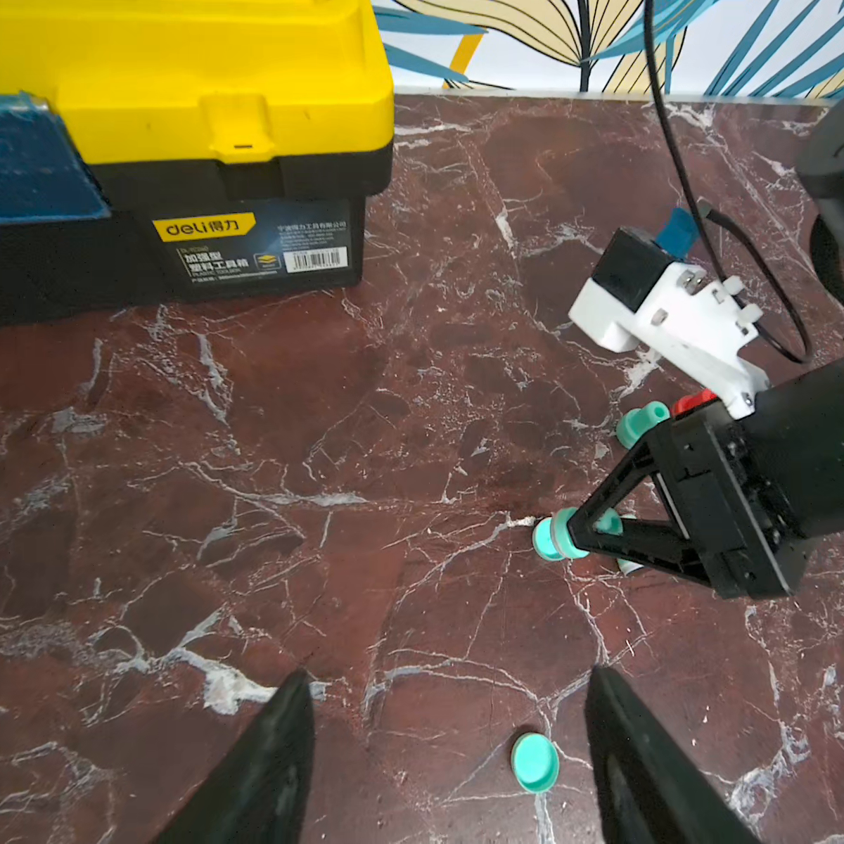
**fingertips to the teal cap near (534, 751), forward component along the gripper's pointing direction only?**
101 millimeters

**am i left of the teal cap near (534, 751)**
Yes

